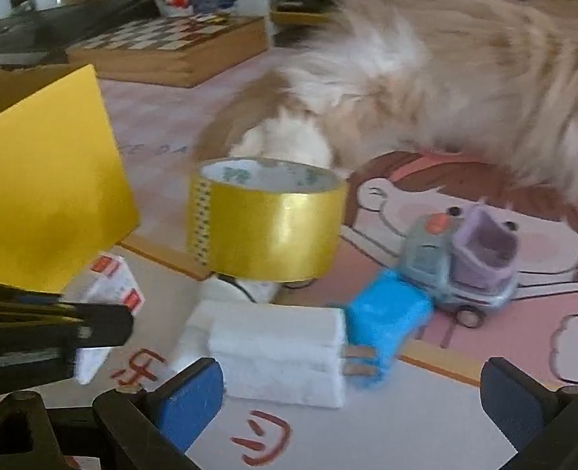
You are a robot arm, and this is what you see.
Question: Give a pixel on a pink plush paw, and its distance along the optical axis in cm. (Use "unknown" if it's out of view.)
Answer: unknown

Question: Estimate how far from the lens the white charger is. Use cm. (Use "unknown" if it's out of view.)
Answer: 17.6 cm

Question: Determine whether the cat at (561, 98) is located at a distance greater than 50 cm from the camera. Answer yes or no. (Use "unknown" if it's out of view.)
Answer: no

